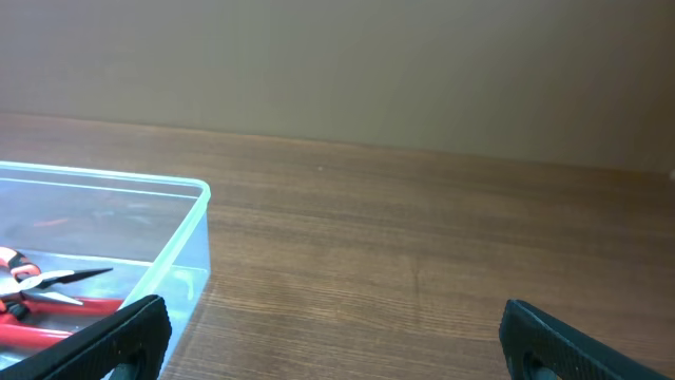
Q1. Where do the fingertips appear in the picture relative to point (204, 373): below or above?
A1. above

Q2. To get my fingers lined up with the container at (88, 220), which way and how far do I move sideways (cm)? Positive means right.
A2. -23.6

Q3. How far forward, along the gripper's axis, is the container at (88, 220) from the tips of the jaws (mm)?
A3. 208

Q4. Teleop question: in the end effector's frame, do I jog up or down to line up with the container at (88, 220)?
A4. down

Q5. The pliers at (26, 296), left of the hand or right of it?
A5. left

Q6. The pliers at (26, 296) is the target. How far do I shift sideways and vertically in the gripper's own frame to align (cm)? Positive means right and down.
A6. [-24.8, 12.0]

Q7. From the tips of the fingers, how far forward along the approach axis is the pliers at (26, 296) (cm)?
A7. 13.8

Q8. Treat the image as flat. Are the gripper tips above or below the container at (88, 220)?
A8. below

